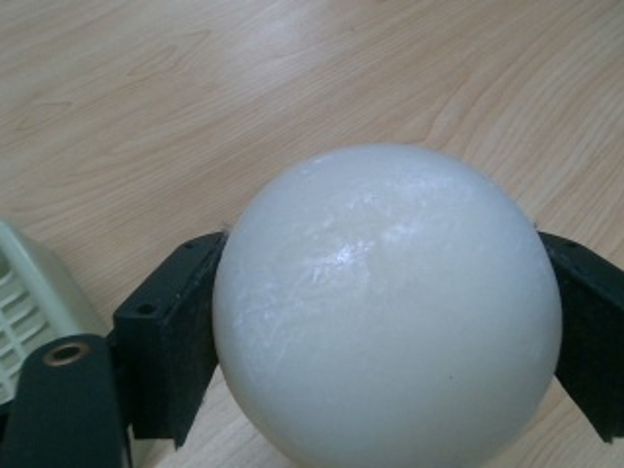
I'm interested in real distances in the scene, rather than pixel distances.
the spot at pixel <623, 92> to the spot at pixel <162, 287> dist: 29.2 cm.
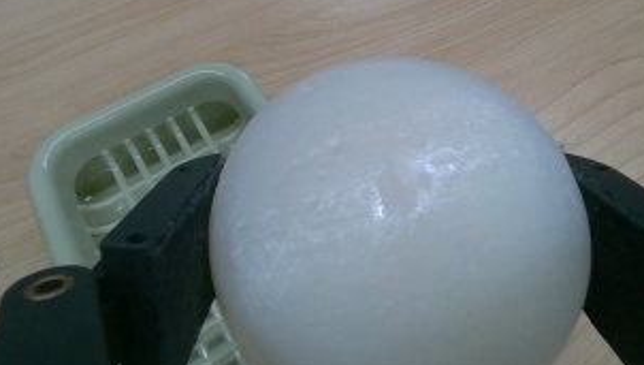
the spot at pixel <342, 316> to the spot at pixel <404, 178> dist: 2.2 cm.
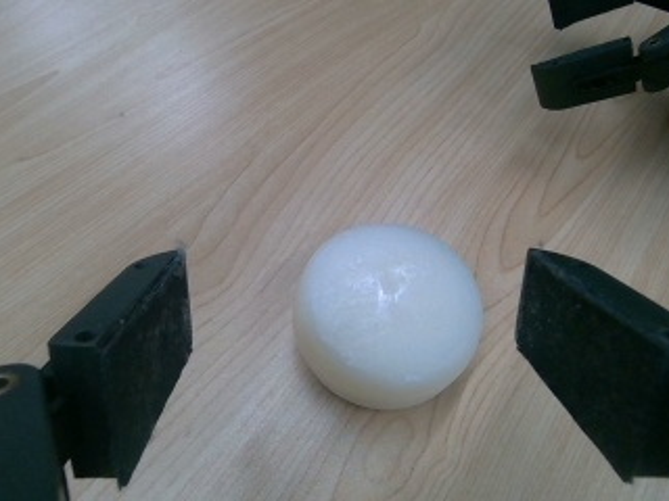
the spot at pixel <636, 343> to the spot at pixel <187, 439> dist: 14.3 cm.
